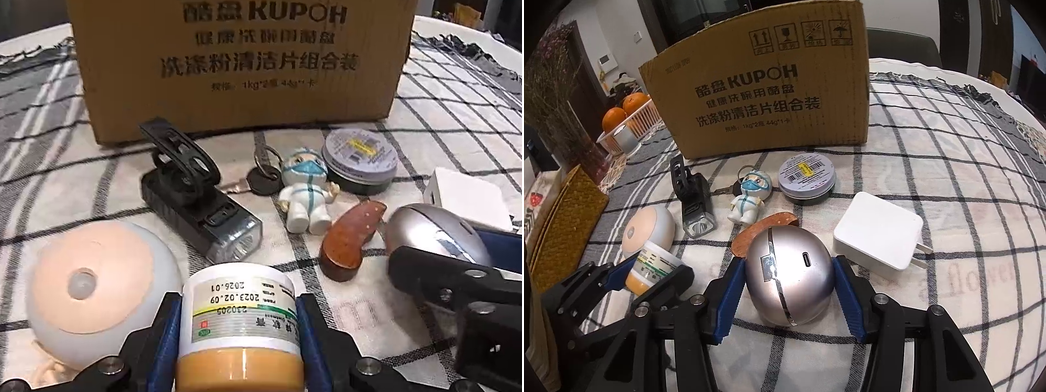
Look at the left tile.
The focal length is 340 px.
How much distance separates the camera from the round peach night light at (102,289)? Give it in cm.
The round peach night light at (102,289) sits about 11.7 centimetres away.
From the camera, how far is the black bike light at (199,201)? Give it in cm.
Roughly 16.4 centimetres.
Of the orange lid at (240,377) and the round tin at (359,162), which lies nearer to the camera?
The nearer one is the orange lid.
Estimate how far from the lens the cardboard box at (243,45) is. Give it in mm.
189 millimetres.
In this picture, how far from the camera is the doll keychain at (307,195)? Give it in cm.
Approximately 17.5 centimetres.
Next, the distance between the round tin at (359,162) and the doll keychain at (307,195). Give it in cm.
I get 4.6 centimetres.
